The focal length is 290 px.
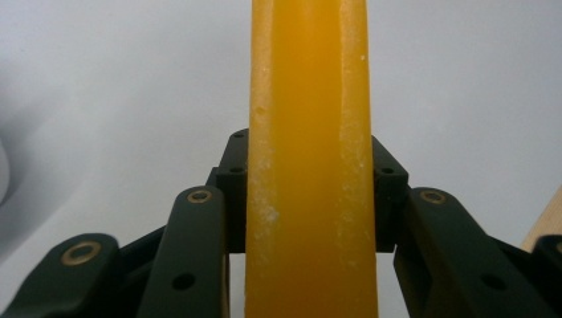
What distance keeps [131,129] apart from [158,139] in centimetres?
2.0

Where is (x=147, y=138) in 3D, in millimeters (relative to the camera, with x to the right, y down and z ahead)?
(-90, -14, 193)

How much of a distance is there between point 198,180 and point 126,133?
59 millimetres

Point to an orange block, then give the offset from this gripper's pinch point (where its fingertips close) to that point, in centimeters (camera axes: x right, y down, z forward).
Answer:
[309,172], offset (0.2, 0.8, -3.5)

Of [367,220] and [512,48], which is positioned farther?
[512,48]

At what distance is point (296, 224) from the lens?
0.234ft

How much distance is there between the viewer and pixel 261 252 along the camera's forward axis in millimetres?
71

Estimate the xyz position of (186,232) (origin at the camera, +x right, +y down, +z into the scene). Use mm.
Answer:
(-21, 16, 64)

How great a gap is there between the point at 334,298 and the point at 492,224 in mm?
181

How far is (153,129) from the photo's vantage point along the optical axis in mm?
195

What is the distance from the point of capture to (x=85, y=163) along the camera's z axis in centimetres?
18.7

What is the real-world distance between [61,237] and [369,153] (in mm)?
194

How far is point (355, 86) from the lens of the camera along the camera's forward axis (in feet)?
0.25

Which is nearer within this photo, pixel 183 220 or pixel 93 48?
pixel 183 220

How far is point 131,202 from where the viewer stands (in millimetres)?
183

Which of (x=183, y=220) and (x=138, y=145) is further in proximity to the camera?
(x=138, y=145)

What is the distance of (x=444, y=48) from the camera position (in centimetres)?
22.1

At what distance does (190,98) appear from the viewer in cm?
20.1
